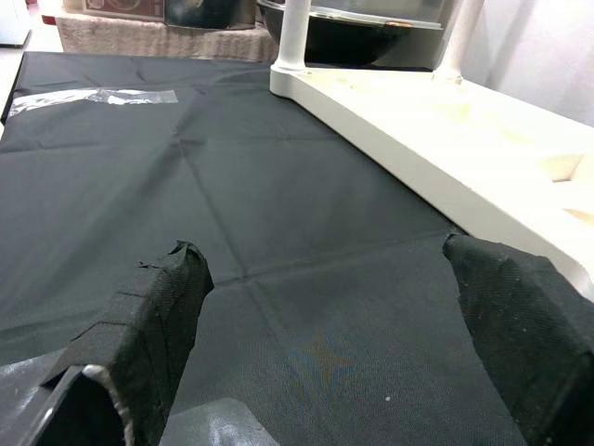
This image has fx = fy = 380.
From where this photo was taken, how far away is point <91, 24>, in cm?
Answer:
88.4
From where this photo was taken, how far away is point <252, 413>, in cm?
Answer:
15.9
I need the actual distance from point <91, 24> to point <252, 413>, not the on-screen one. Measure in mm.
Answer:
1025
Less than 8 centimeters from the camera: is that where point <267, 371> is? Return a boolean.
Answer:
false
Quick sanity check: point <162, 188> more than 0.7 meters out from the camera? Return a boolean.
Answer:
false
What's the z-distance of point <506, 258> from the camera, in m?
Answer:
0.080
